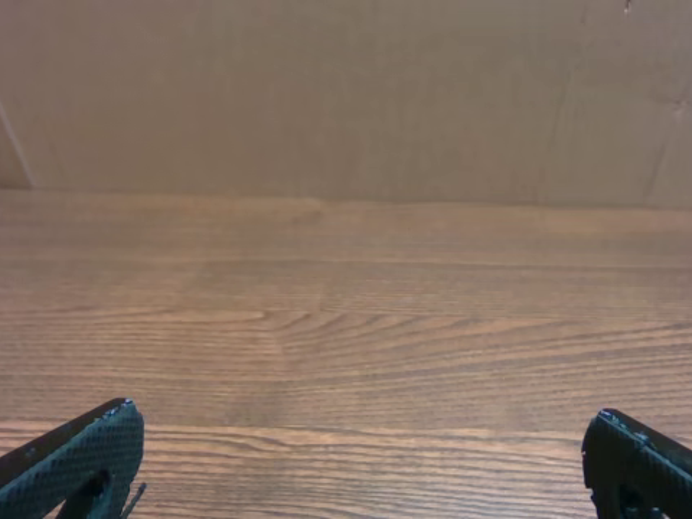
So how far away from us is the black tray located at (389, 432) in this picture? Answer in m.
not in frame

